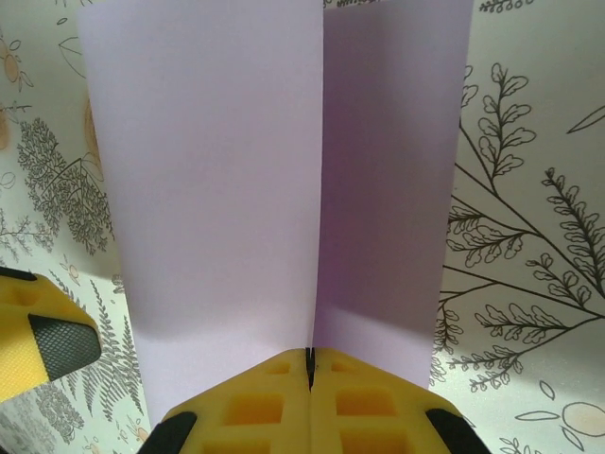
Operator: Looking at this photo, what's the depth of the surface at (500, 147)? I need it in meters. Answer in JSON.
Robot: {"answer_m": 0.078}
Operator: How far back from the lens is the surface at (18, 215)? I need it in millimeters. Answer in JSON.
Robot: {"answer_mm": 213}
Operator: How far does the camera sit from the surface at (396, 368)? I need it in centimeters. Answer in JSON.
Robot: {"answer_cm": 10.7}
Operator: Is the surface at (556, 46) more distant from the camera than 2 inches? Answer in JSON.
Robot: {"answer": true}
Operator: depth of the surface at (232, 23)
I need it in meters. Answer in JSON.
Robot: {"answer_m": 0.094}
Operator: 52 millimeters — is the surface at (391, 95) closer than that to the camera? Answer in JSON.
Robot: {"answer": false}
